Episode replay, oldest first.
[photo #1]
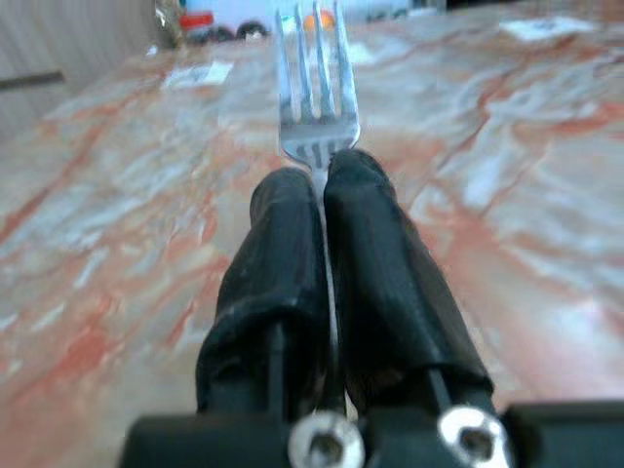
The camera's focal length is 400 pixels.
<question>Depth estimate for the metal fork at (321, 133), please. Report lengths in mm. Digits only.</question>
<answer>115</answer>
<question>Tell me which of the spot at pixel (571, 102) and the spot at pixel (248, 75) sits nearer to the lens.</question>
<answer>spot at pixel (571, 102)</answer>
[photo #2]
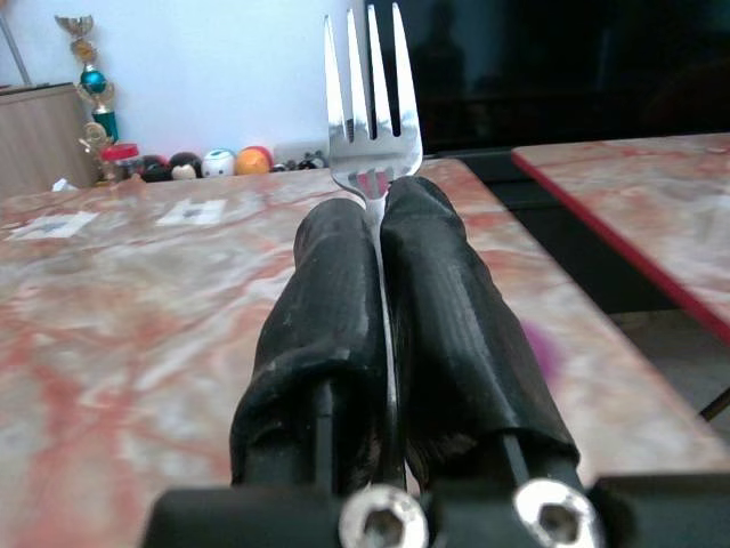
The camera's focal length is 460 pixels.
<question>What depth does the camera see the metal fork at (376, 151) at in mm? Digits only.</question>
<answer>115</answer>
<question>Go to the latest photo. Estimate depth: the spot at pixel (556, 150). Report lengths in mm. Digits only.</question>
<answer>915</answer>
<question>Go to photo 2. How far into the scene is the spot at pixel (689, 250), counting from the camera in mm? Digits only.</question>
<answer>471</answer>
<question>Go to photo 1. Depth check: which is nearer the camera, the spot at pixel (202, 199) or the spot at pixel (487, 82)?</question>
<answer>spot at pixel (202, 199)</answer>
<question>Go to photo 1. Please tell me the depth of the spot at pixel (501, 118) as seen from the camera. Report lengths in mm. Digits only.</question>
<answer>355</answer>
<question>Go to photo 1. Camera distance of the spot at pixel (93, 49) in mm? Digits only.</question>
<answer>869</answer>
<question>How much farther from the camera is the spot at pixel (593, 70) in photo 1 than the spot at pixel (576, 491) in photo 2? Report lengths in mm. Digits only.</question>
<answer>343</answer>
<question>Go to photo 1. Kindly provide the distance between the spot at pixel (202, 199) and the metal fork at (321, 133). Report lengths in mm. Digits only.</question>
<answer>219</answer>
